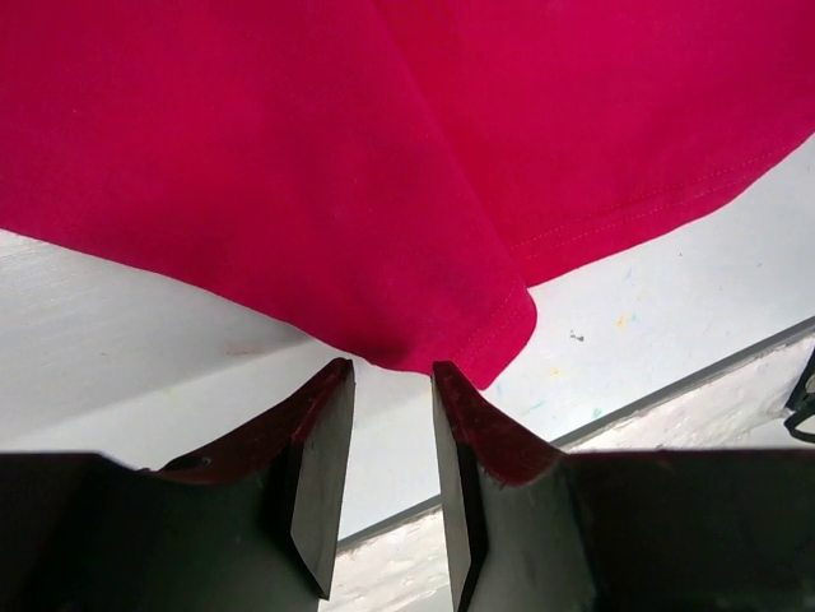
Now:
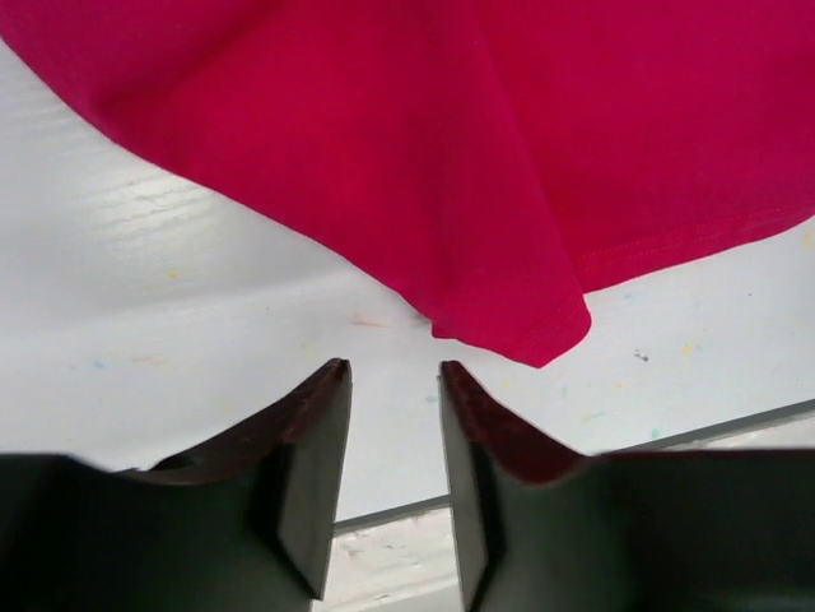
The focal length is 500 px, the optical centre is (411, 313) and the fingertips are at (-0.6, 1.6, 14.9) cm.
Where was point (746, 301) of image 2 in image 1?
[678, 262]
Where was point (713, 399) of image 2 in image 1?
[651, 367]
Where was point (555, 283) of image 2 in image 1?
[496, 281]
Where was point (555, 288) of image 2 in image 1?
[496, 287]
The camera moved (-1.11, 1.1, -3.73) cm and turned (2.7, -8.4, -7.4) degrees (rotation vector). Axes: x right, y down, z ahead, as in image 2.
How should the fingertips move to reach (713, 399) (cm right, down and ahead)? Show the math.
Match in image 1: (651, 367)
Lens distortion: small
Corrected for the turn = (651, 367) rotated by (-2.7, 8.4, 7.4) degrees = (739, 435)
Disparity in y = 435 - 399 = 36 px
Pixels from centre = 435 - 313 = 122 px
Depth = (focal length · move down - pixels from centre · move ahead) / disparity = (500 · 1.1 - 122 · (-3.73)) / 36 = (550 - (-455.06)) / 36 = 1005.06 / 36 = 27.9 cm
Right of the camera ≈ 17.1 cm
Down from the camera ≈ 4.9 cm
From the fingertips = (right, down, depth) - fingertips = (17.1, 4.9, 27.9) - (-0.6, 1.6, 14.9) = (17.7, 3.3, 13.0) cm
Would closing now pinch that exact spot? no
